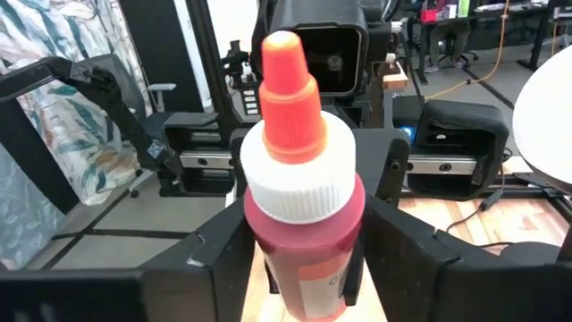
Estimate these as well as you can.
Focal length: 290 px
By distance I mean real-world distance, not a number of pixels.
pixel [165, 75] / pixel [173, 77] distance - 9.0 centimeters
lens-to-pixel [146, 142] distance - 77.3 centimeters
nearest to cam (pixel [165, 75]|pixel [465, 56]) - pixel [165, 75]
